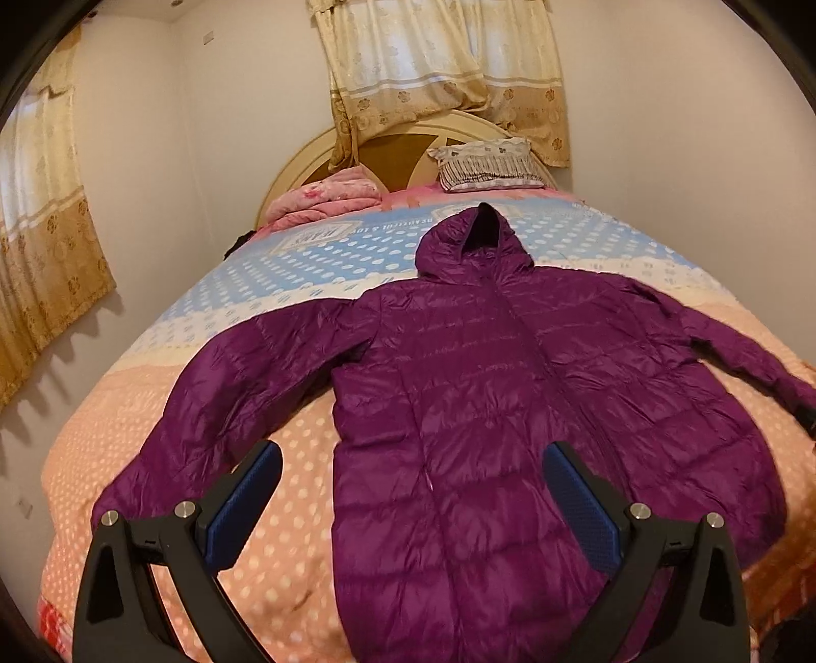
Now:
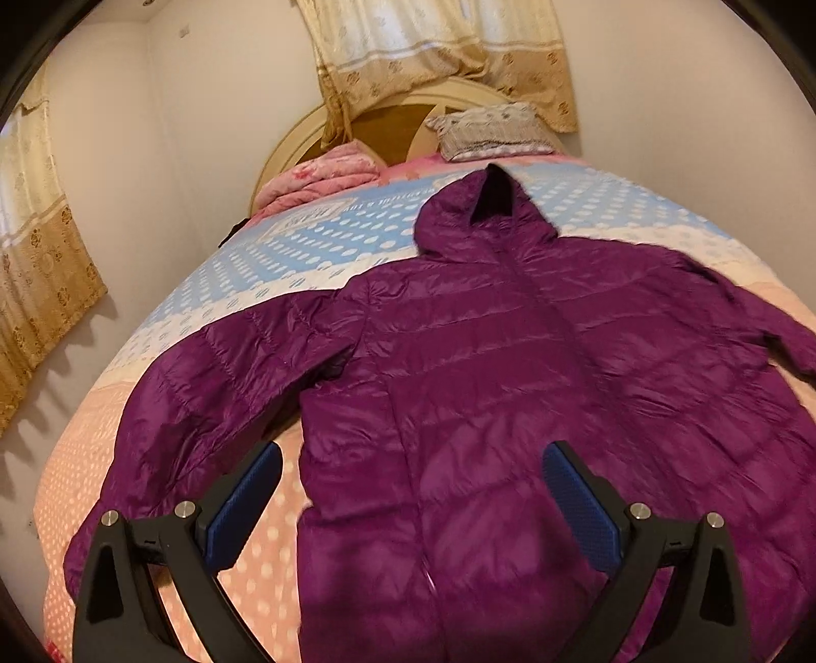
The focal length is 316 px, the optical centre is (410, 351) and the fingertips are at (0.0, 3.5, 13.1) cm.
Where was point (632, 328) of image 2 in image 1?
[579, 334]
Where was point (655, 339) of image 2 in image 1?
[595, 341]
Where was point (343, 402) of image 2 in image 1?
[364, 377]
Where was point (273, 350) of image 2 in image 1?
[306, 340]
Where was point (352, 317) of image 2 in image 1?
[368, 319]
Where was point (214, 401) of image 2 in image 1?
[262, 373]
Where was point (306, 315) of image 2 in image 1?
[332, 316]
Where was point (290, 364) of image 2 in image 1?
[322, 351]
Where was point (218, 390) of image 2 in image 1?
[264, 366]
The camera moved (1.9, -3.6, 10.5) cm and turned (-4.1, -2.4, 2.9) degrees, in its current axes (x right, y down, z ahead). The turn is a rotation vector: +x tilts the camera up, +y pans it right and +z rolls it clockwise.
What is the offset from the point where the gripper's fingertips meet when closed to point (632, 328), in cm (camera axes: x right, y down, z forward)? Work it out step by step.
Same point in image 1: (579, 334)
Lens distortion: too large to triangulate
Depth by eye ≈ 23.5 cm
Right of the camera ≈ 20.2 cm
Down from the camera ≈ -2.1 cm
Offset = (right, down, depth) - fingertips = (20.2, -2.1, 23.5) - (0.0, 3.5, 13.1) = (20.2, -5.6, 10.4) cm
Between the fingers? no
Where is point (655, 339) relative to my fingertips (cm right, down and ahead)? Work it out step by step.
Same point in image 1: (595, 341)
Lens distortion: too large to triangulate
Depth by eye ≈ 21.5 cm
Right of the camera ≈ 21.4 cm
Down from the camera ≈ -1.1 cm
Offset = (right, down, depth) - fingertips = (21.4, -1.1, 21.5) - (0.0, 3.5, 13.1) = (21.4, -4.6, 8.4) cm
Between the fingers? no
